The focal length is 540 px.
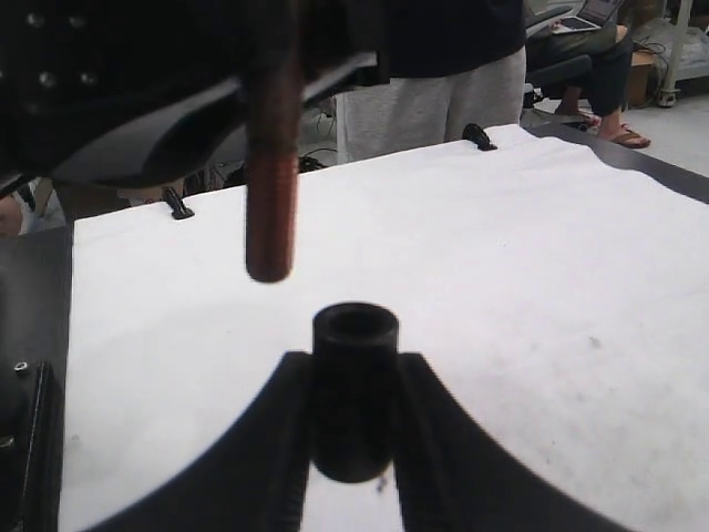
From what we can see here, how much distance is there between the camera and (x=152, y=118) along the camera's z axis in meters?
0.099

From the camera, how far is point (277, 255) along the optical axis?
0.333ft

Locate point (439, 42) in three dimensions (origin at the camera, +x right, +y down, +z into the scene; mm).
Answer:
(120, -290, 795)

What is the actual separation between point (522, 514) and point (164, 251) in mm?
531

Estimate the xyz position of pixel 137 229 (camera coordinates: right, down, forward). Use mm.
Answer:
(-239, -13, 597)

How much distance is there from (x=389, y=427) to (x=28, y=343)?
0.419m

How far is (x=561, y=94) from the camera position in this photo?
286.1cm

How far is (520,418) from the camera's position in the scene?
1.081 feet

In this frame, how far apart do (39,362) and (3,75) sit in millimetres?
348

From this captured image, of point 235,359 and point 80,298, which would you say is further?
point 80,298

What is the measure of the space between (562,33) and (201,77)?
265.9 centimetres

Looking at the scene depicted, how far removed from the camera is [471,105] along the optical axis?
0.850 metres

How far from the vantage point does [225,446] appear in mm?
79

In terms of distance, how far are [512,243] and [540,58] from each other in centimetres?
221.7

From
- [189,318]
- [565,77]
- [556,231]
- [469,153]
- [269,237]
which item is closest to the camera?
[269,237]

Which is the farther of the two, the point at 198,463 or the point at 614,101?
the point at 614,101

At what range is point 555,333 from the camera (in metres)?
0.395

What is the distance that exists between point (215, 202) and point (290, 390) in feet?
1.886

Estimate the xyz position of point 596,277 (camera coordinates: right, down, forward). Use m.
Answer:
(0.198, 0.030, 0.451)

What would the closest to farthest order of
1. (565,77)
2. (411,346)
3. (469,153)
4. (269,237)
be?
(269,237) → (411,346) → (469,153) → (565,77)

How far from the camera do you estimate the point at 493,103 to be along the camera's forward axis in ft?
2.777

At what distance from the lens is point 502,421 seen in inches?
12.95

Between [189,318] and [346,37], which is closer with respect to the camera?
[346,37]
